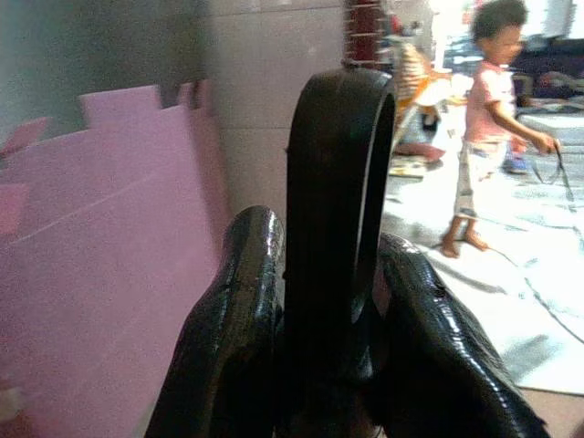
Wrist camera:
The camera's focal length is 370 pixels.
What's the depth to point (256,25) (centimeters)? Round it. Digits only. 77
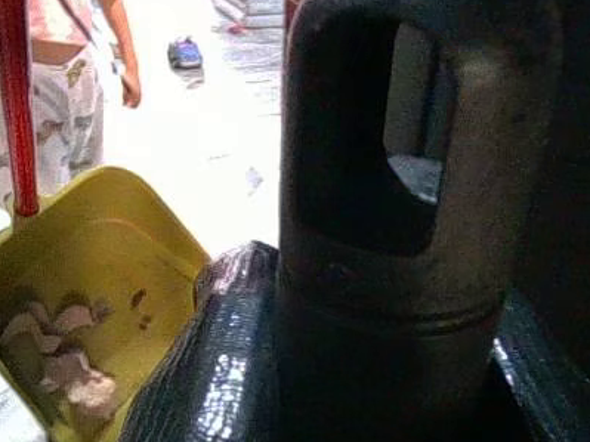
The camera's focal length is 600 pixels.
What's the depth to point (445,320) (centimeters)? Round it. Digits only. 6
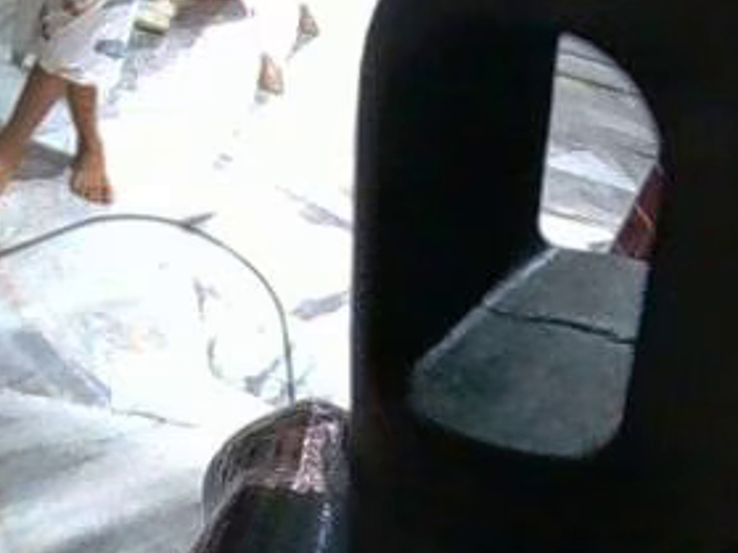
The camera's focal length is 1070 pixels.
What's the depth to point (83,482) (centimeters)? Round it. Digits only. 129
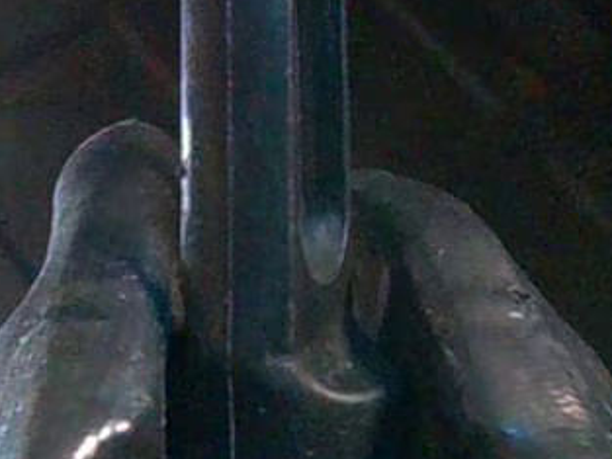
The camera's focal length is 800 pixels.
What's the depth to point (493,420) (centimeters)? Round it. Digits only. 6
